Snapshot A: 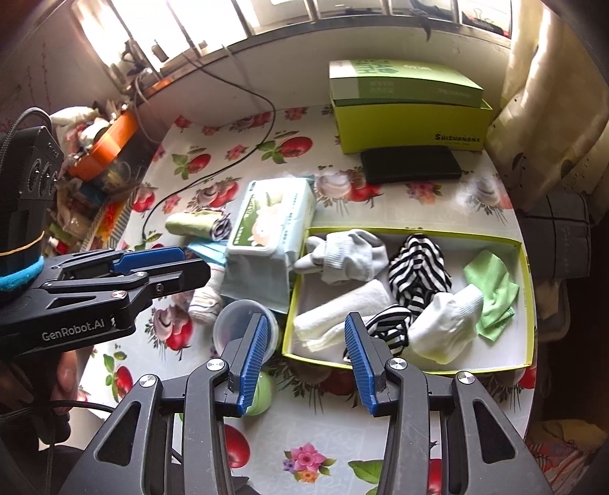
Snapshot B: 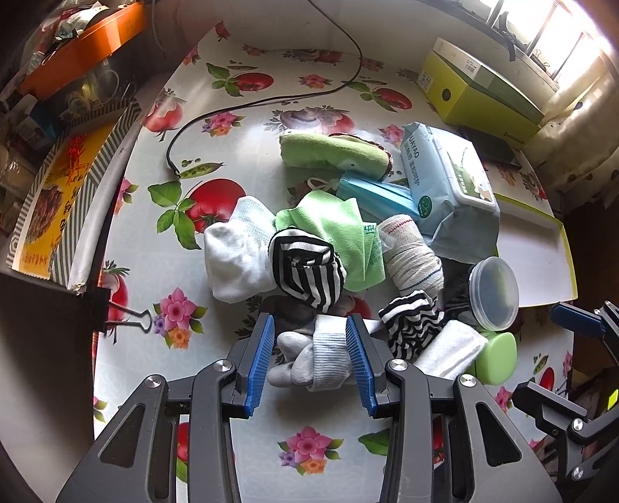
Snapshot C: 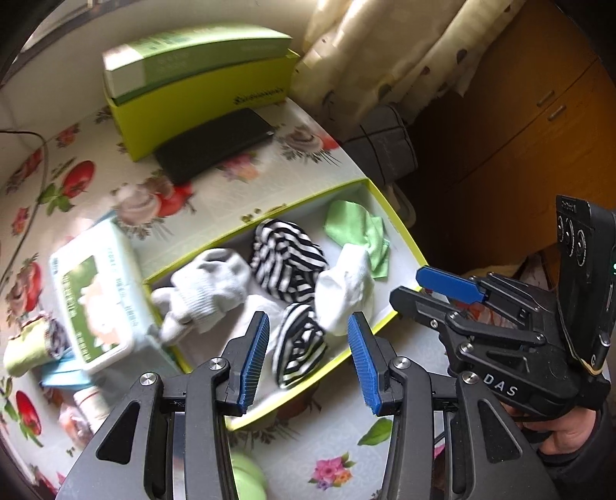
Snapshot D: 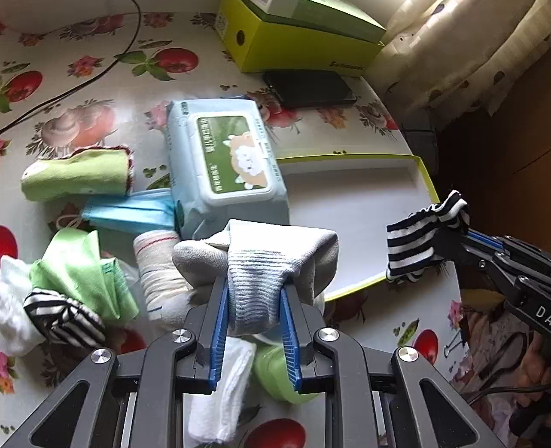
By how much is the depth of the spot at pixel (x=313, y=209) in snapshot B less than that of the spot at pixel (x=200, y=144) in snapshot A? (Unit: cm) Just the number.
32.3
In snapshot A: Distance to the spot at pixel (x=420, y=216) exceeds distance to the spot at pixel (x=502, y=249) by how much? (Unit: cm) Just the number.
7.2
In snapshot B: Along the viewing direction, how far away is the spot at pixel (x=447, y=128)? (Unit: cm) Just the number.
32.4
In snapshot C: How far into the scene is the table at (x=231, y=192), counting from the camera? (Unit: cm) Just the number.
26.3
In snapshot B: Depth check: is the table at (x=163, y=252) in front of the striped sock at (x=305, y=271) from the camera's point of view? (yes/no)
no
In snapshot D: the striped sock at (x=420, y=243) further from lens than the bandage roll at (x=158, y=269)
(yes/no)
no
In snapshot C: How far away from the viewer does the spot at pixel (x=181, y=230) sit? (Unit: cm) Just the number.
23.2
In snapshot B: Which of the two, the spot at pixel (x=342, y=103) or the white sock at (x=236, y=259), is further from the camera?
spot at pixel (x=342, y=103)
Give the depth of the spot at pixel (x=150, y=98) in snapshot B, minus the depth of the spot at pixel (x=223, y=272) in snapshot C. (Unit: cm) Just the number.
10.9
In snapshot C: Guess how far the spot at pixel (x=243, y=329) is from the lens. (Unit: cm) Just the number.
19.2
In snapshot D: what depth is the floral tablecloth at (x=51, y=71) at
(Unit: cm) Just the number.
23.1
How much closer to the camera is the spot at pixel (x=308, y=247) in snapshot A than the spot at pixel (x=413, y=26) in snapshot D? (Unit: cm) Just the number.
11.9
